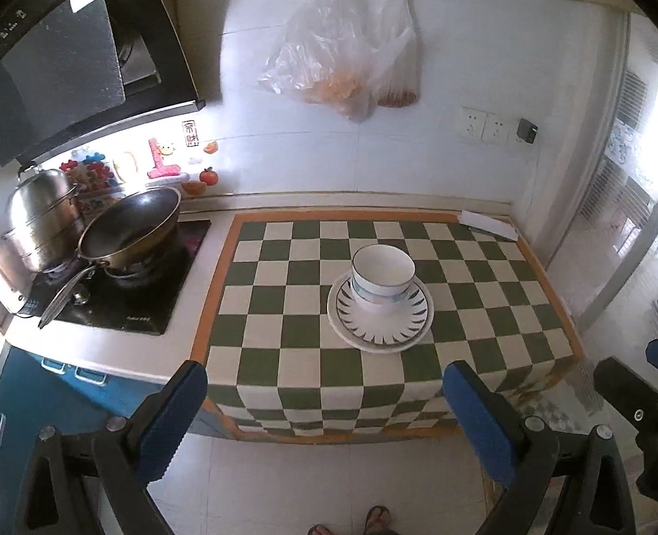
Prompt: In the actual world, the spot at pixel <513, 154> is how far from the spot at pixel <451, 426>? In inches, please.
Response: 33.1

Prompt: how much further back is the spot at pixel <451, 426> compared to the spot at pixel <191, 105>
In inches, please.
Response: 5.2

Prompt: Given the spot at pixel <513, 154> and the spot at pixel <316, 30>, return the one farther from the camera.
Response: spot at pixel <513, 154>

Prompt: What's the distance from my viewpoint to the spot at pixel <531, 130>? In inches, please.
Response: 23.4

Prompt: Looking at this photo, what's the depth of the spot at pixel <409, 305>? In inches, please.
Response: 21.9

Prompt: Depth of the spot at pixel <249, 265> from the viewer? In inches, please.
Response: 26.5

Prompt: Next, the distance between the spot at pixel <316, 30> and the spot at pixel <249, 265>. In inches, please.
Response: 21.8

